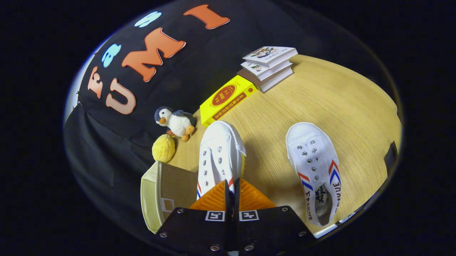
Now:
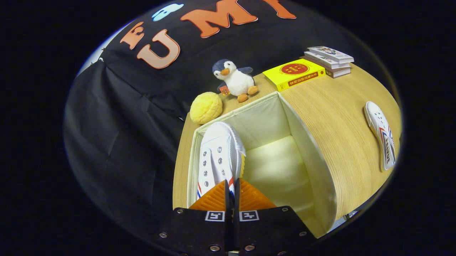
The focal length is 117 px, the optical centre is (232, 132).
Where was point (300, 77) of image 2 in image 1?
[225, 106]
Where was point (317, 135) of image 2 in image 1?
hidden
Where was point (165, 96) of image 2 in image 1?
[140, 136]
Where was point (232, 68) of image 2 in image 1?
[167, 115]
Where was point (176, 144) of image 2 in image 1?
hidden
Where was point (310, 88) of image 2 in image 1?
[232, 118]
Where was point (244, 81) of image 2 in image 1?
[180, 124]
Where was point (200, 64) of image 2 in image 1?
[155, 107]
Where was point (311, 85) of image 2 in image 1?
[236, 114]
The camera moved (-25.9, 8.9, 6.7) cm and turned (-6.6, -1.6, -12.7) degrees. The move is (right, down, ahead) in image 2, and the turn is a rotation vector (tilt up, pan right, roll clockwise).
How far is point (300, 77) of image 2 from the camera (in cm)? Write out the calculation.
Match in image 1: (225, 106)
Lens distortion: too large to triangulate
Depth by eye ≈ 35.9 cm
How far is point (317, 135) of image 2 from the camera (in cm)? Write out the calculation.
Match in image 1: hidden, so can't triangulate
Depth by eye ≈ 25.2 cm
